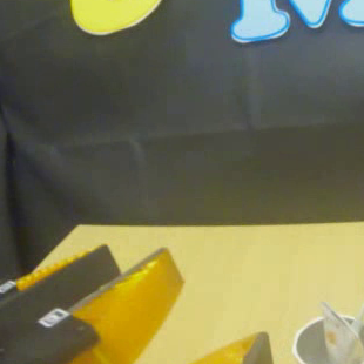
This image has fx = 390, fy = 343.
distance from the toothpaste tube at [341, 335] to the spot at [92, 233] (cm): 76
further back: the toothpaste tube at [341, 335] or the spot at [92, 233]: spot at [92, 233]
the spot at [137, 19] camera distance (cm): 72
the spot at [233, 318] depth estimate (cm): 49
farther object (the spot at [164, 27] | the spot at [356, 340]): spot at [164, 27]
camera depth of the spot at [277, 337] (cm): 43
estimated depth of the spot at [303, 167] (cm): 66
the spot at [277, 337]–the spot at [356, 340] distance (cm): 20
